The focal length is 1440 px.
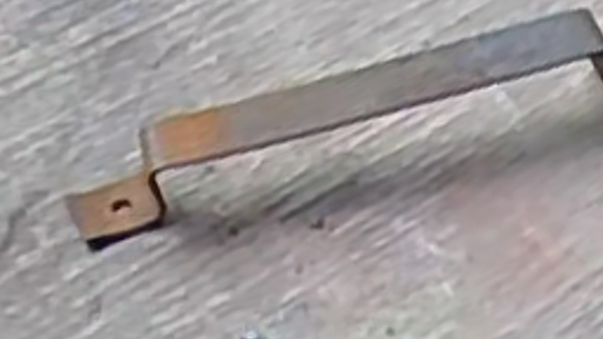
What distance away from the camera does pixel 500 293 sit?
28.81 inches

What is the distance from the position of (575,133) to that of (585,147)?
0.016 meters

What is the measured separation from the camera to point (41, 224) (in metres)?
0.787

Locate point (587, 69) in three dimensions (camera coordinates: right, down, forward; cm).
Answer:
(16.6, -5.8, 83.2)

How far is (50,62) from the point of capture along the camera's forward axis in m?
0.884

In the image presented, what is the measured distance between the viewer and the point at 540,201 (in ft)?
2.540

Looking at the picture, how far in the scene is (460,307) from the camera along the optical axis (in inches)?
28.63

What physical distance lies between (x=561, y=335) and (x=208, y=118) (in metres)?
0.224

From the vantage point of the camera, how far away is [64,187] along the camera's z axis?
80.7 centimetres

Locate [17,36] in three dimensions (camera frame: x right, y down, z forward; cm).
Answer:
(-17.3, -8.1, 90.4)

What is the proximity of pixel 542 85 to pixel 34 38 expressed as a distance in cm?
31.2

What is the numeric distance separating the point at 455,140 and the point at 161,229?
6.87 inches

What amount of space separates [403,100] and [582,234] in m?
0.122

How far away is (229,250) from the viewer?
77.1 centimetres

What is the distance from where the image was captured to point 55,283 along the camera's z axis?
29.91 inches

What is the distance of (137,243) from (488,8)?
279mm

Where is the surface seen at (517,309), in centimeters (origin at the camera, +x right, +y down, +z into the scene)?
(10.9, 7.1, 72.5)

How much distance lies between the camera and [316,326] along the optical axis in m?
0.730
